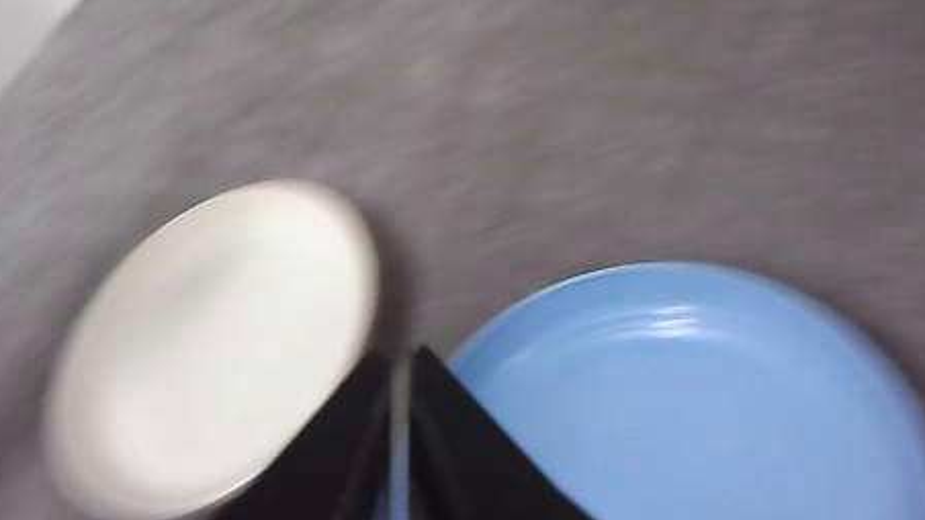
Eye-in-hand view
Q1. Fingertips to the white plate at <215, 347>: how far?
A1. 16.0 inches.

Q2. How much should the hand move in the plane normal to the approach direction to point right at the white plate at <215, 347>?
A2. Left 3.9 inches, down 8.3 inches.

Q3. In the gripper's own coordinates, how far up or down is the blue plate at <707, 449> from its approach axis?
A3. Down 6.4 inches.

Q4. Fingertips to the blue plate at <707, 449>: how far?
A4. 10.9 inches.

